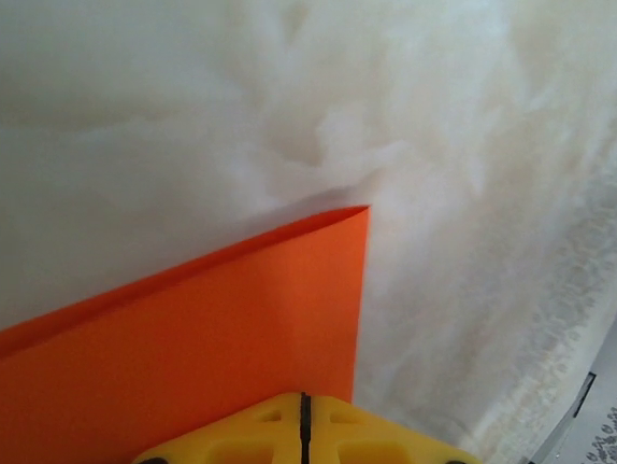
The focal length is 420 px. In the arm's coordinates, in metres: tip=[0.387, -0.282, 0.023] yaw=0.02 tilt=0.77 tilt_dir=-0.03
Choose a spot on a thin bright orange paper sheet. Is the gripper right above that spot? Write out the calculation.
Thin bright orange paper sheet: at (77, 388)
Going straight down, the gripper lands at: (290, 402)
Gap right in the picture ≈ -0.040 m
Gap up in the picture ≈ 0.033 m
Picture right, in the arm's axes = (cos(yaw), sin(yaw)) = (cos(0.02), sin(0.02)) = (1.000, 0.020)
Picture up, in the arm's axes = (-sin(yaw), cos(yaw)) = (-0.020, 1.000)
Move = gap right × picture right + gap up × picture up = -0.040 × (1.000, 0.020) + 0.033 × (-0.020, 1.000) = (-0.041, 0.032) m
New position = tip + move = (0.387, -0.282) + (-0.041, 0.032) = (0.346, -0.250) m
Distance to move = √((-0.041)² + 0.032²) = 0.052 m
Lined up (within 0.02 m)? 0.052 ≥ 0.02, so no
